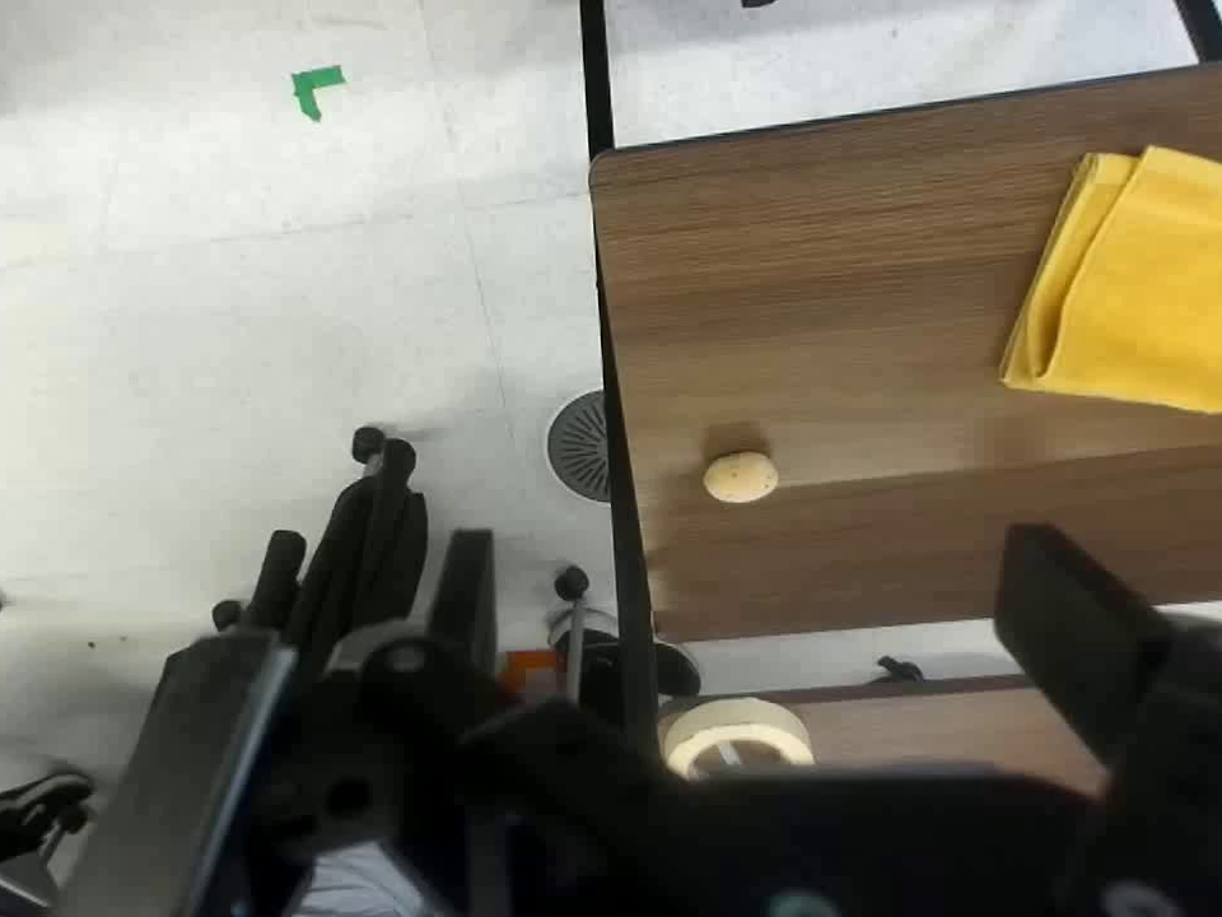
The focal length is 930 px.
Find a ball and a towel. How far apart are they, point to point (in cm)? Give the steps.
Ball: at (741, 478), depth ≈ 75.4 cm
Towel: at (1181, 287), depth ≈ 65.0 cm
Difference across the image ≈ 32.0 cm
Depth difference = 75.4 − 65.0 = 10.4 cm
Total distance = √(difference across the image² + depth difference²) = √(32.0² + 10.4²) = 33.6 cm
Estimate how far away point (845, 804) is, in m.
0.089
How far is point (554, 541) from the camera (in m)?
1.753
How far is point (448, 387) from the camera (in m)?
1.572
